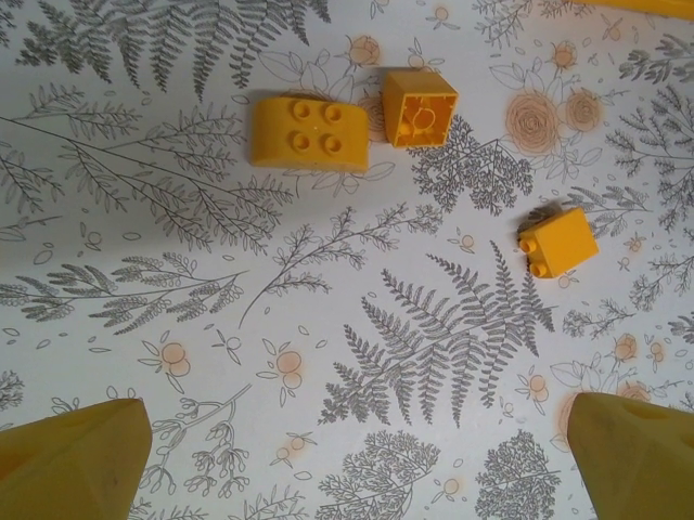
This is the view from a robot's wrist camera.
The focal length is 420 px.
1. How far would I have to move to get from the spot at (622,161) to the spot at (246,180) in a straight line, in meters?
Somewhere around 0.252 m.
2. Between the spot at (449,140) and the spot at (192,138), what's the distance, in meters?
They're about 0.146 m apart.
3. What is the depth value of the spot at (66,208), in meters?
It's roughly 0.201 m from the lens.
